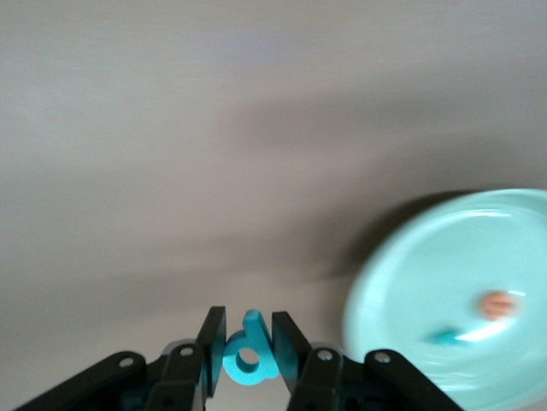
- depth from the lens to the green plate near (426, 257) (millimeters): 250
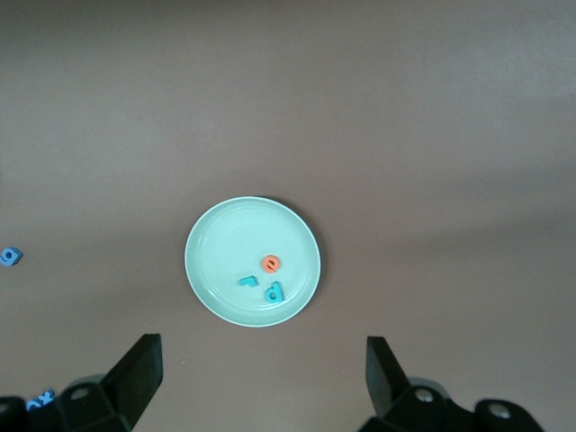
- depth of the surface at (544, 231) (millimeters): 478
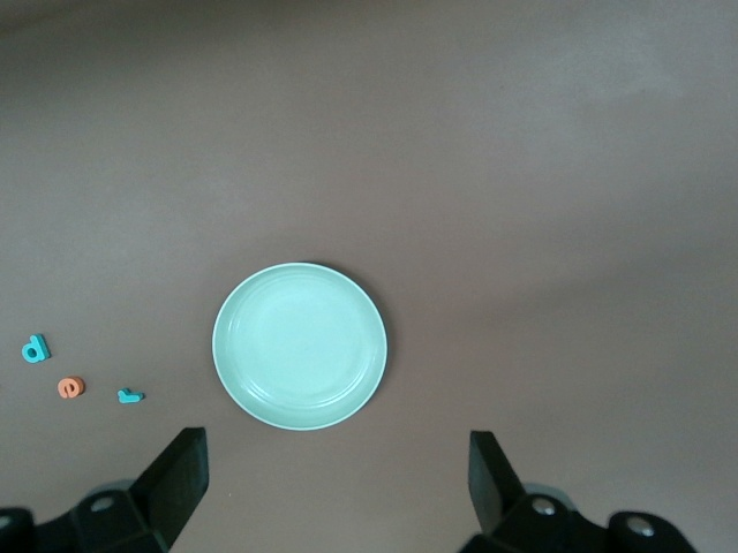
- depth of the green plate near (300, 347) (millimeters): 529
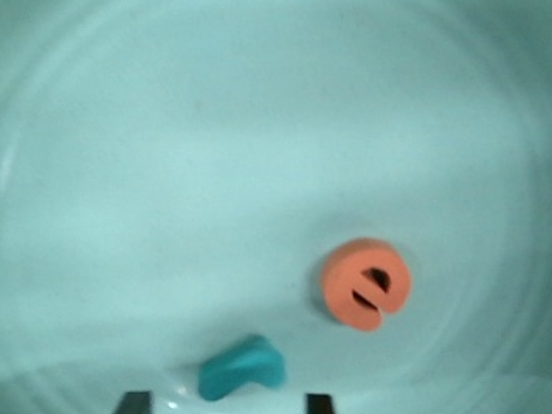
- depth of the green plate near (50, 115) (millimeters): 150
